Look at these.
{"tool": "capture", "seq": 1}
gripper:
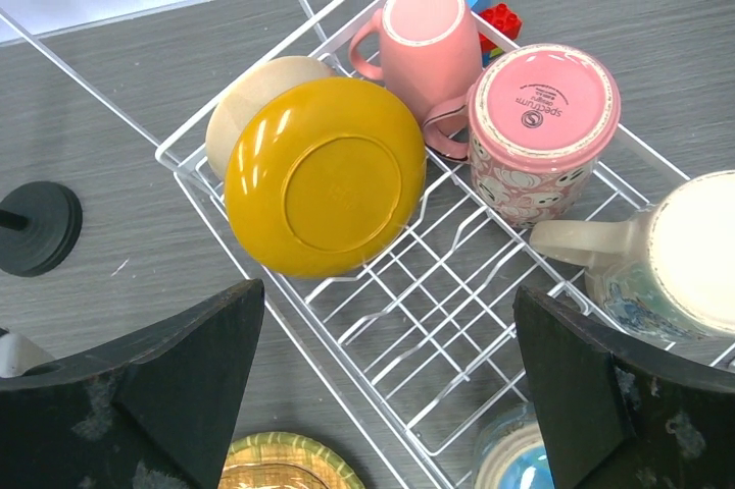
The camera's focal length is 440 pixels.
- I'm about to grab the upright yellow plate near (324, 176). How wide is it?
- About 143 mm.
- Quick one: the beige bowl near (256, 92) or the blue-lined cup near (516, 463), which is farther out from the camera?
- The beige bowl.
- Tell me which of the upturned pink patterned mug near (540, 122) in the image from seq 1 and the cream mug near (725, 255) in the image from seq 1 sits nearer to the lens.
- The cream mug.
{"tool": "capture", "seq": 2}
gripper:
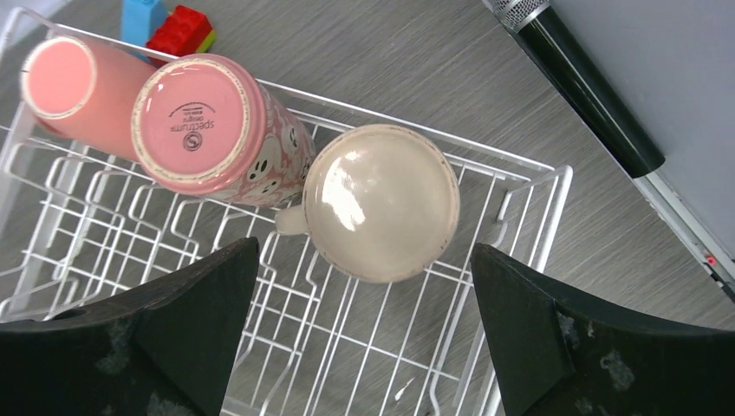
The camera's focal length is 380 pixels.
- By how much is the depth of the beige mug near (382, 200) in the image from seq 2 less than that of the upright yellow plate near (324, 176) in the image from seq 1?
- 113 mm.
